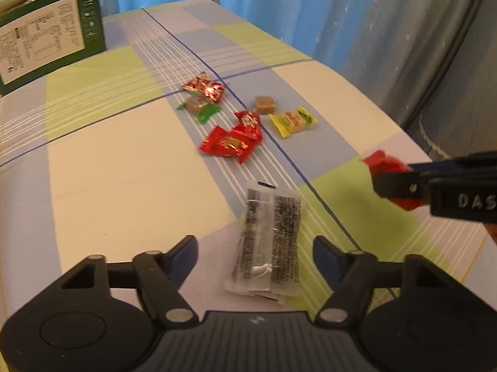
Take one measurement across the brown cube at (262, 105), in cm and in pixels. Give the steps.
Actual span ≈ 2.4 cm
Edge pixels: (253, 105), (276, 105)
Apparent span = 276 − 253 = 23 px
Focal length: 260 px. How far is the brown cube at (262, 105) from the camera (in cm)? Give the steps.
Depth = focal length × actual span / apparent span = 260 × 2.4 / 23 = 27.1 cm
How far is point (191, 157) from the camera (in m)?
0.23
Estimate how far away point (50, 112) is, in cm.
24.2
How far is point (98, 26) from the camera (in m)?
0.30
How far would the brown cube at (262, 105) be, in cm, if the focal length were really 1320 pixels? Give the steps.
Depth = focal length × actual span / apparent span = 1320 × 2.4 / 23 = 137.7 cm
